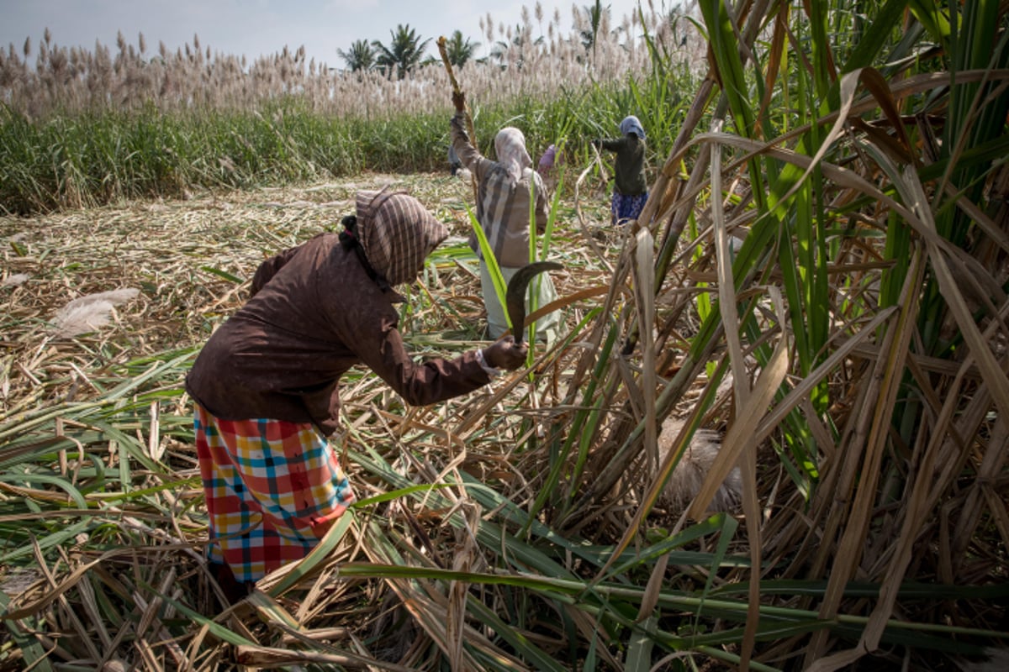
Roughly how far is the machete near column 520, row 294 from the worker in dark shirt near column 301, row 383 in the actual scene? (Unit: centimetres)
69.6 centimetres
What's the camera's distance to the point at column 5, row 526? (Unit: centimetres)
217.5 centimetres
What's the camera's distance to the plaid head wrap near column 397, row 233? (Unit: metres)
1.953 metres
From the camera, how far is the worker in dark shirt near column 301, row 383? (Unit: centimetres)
202.0 centimetres
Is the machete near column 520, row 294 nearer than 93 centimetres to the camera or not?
no
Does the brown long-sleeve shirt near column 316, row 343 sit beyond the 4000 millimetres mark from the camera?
no
